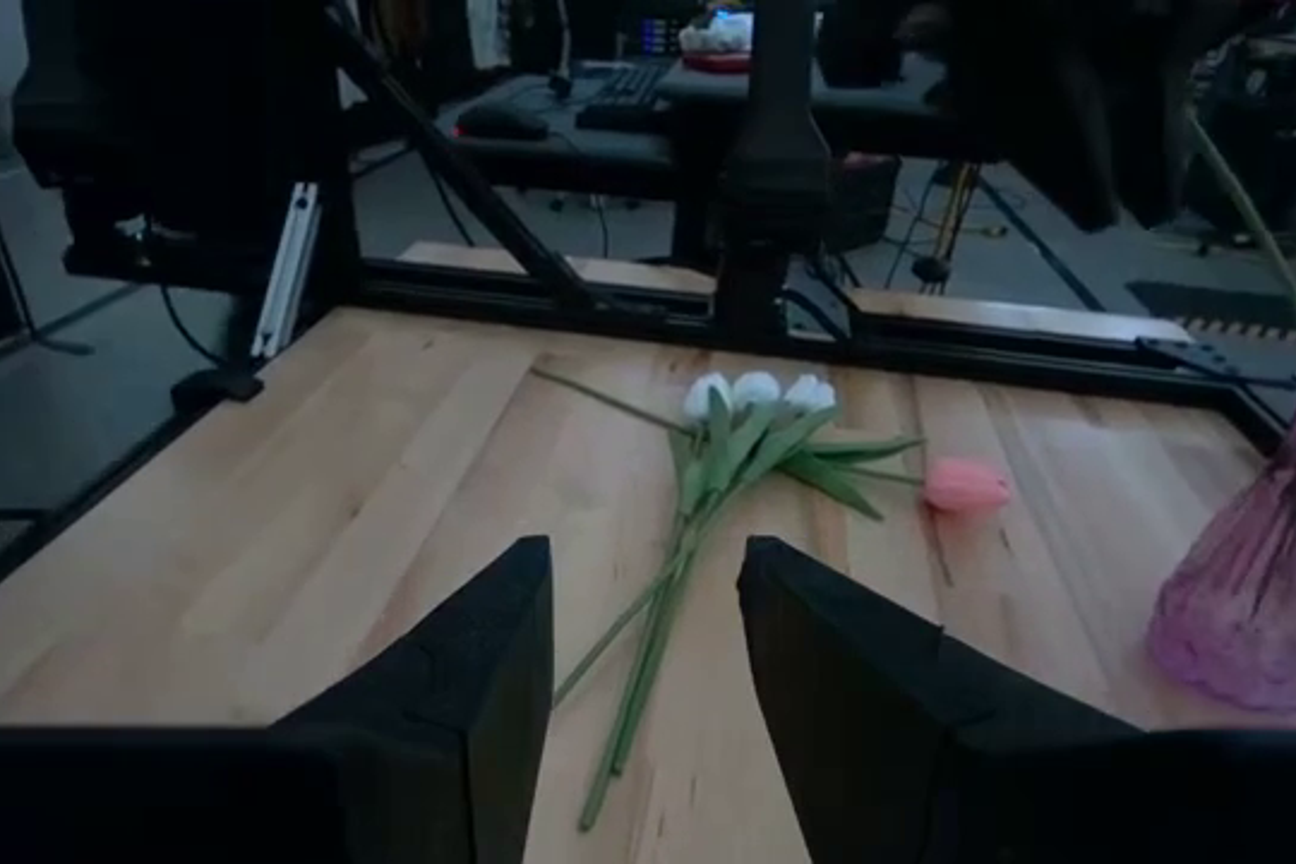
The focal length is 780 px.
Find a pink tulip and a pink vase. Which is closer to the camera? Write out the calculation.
Pink tulip: pixel (966, 483), depth ≈ 45.2 cm
Pink vase: pixel (1249, 608), depth ≈ 32.7 cm
Depths: 32.7 < 45.2
Closer to the camera: pink vase
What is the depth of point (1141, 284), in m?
3.087
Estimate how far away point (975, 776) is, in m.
0.054
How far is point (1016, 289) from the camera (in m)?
3.009
